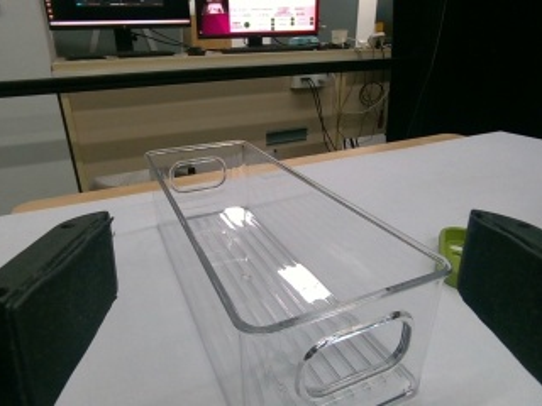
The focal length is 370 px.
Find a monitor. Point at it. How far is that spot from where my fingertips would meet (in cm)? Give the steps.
Where the fingertips would meet: pixel (278, 226), depth ≈ 11.4 cm
Monitor: pixel (251, 21), depth ≈ 179.9 cm
Forward = object depth - fingertip depth = 179.9 - 11.4 = 168.5 cm
Right of the fingertips ≈ 1.3 cm
Down from the fingertips ≈ -90.1 cm
Straight-line distance = √(forward² + right² + down²) = √(168.5² + 1.3² + (-90.1)²) = 191.1 cm
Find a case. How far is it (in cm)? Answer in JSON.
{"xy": [312, 285], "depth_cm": 26.9}
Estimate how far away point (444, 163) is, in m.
0.514
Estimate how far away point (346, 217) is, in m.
0.220
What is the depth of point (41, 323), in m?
0.063
